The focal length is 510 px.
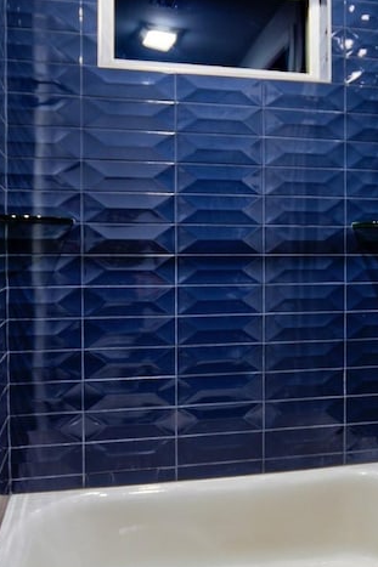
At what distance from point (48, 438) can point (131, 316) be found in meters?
0.49

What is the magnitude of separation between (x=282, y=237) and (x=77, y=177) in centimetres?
77

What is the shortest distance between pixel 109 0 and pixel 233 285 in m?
1.11

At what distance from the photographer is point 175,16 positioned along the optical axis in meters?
1.78

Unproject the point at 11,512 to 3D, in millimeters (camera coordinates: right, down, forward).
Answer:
(-544, 688, 1701)

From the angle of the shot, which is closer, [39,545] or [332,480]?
[39,545]

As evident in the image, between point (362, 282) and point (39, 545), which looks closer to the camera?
point (39, 545)

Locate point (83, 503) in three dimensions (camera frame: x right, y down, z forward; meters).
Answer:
(-0.34, 0.70, 1.80)

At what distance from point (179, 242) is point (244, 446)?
79 centimetres

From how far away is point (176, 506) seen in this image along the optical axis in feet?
6.17

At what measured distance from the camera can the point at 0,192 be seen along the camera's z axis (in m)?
1.61

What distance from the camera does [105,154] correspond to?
1.71 meters

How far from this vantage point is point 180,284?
1827 mm

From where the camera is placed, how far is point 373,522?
196cm

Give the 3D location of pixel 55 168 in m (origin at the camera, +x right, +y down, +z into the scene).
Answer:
(-0.45, -0.40, 1.69)

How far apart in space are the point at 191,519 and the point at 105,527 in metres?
0.29

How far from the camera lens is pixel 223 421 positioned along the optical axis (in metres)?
1.94

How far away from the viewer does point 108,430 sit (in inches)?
73.1

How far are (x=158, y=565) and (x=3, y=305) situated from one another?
3.33 feet

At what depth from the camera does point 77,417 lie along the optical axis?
1.83 meters
